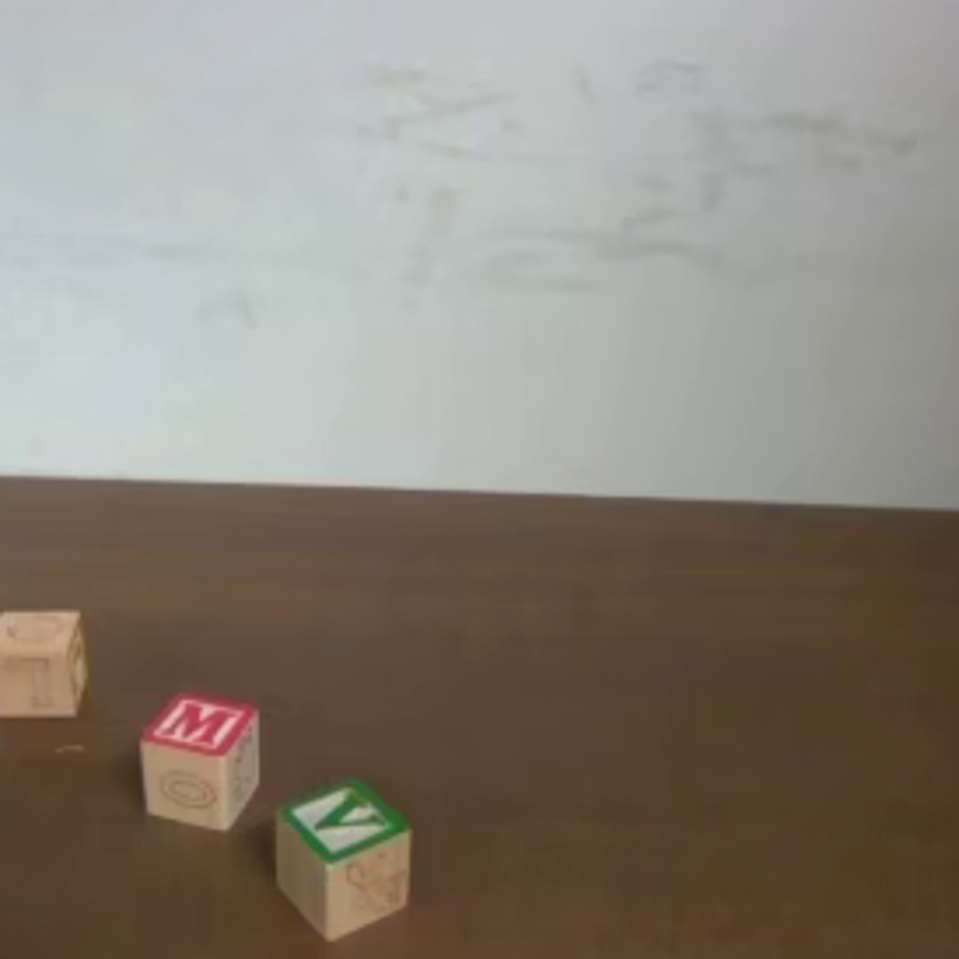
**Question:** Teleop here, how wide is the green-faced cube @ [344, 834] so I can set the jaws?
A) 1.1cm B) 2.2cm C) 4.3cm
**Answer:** C) 4.3cm

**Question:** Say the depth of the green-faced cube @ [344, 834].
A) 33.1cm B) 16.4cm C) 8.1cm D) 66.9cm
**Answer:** A) 33.1cm

